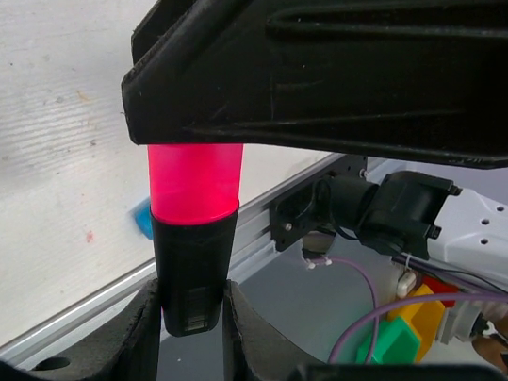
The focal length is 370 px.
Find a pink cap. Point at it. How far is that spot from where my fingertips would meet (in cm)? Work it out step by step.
Where the fingertips would meet: at (194, 281), depth ≈ 14.8 cm
Pink cap: at (195, 177), depth ≈ 9.9 cm
Ahead = object depth - fingertip depth = 9.9 - 14.8 = -4.9 cm
Right of the fingertips ≈ 0.3 cm
Down from the fingertips ≈ -3.6 cm
Total distance = sqrt(ahead^2 + right^2 + down^2) = sqrt((-4.9)^2 + 0.3^2 + (-3.6)^2) = 6.1 cm
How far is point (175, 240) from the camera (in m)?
0.112
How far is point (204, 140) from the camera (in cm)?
7.9
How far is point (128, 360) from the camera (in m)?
0.072
